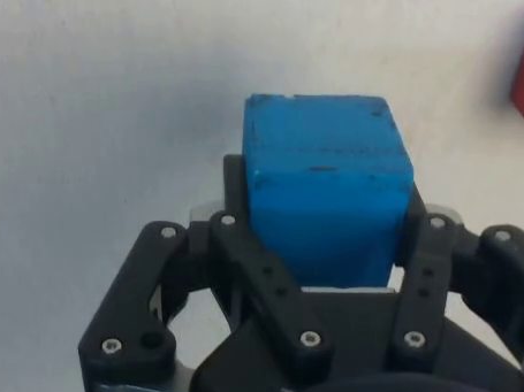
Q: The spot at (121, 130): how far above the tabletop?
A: Roughly 0.0 inches.
